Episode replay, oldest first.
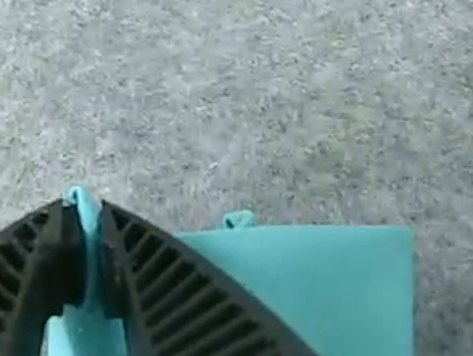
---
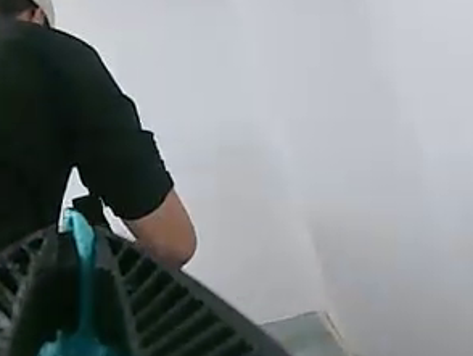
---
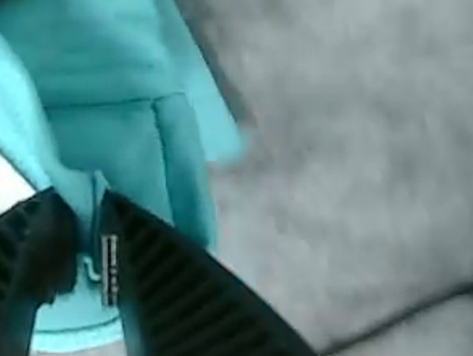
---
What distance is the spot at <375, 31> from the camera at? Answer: 17.1 centimetres
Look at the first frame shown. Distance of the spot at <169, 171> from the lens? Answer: 19.6 centimetres
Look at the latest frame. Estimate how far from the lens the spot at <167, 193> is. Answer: 15.1 centimetres
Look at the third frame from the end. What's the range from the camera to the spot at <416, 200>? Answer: 18.5 centimetres
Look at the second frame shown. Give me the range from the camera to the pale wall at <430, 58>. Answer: 110.3 centimetres
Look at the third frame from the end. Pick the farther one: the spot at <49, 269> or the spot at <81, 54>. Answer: The spot at <81, 54>
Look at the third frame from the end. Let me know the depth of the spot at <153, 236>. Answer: 12.6 centimetres
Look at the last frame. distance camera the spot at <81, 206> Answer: 12.9 centimetres
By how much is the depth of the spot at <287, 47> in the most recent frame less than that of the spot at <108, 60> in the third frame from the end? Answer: 3.6 centimetres
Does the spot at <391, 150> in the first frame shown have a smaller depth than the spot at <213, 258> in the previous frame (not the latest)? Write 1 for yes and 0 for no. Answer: 1
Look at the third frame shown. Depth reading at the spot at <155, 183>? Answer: 14.9 centimetres
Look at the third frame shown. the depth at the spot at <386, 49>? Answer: 17.5 centimetres
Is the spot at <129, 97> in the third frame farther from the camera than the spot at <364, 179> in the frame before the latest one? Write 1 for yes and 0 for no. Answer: 0
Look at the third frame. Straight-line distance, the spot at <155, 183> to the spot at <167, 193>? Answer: 0.4 centimetres
